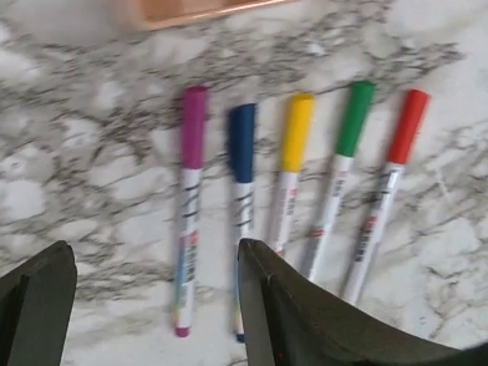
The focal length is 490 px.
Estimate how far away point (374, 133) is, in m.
0.28
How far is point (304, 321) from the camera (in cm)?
8.5
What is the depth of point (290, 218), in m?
0.27
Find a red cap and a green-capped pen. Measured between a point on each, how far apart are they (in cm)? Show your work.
Red cap: pixel (416, 102), depth ~ 26.8 cm
Green-capped pen: pixel (361, 96), depth ~ 26.2 cm
Difference across the image ~ 3.3 cm
Depth difference = 26.8 - 26.2 = 0.6 cm
Straight-line distance = sqrt(difference across the image**2 + depth difference**2) = sqrt(3.3**2 + 0.6**2) = 3.4 cm
